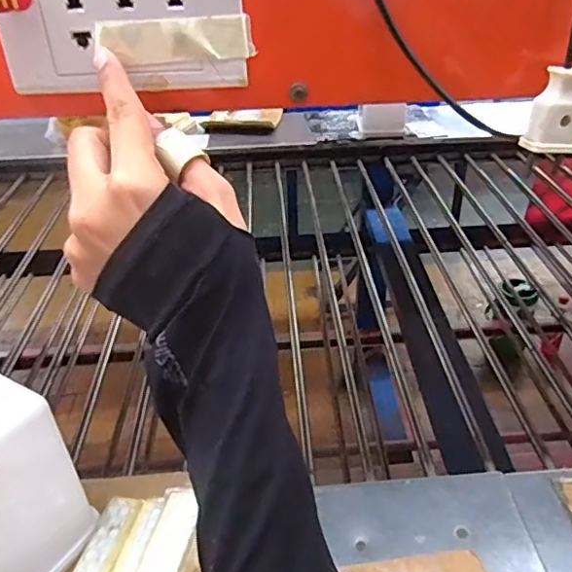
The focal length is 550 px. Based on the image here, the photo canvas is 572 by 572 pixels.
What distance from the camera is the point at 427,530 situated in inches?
19.27

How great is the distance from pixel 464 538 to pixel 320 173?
91.2 cm

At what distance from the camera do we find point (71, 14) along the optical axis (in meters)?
0.27

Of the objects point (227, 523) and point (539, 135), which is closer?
point (227, 523)

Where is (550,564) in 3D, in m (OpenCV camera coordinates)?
(0.220, 0.231, 0.456)

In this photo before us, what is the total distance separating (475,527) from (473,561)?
0.04 meters

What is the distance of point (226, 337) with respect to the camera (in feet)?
0.80

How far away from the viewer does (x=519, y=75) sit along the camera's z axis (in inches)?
12.65

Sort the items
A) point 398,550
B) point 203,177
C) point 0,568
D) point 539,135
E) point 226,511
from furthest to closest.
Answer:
point 398,550, point 0,568, point 539,135, point 203,177, point 226,511

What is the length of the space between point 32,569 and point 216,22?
15.90 inches

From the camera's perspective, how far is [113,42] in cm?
27.7

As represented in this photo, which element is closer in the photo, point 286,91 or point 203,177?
point 203,177

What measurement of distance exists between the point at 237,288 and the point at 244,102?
0.12 m

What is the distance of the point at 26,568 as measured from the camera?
0.42 m

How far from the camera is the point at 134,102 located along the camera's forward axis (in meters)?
0.26

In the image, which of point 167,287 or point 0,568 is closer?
point 167,287

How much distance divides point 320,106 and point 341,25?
4.3 centimetres

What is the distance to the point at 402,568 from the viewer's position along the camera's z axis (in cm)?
45.5

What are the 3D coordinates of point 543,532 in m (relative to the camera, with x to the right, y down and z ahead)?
(0.225, 0.216, 0.480)

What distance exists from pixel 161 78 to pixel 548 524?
1.571ft

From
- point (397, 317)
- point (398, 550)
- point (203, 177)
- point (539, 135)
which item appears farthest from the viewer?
point (397, 317)

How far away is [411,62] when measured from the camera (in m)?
0.29

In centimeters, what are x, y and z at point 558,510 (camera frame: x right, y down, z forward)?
(24.7, 20.3, 49.5)
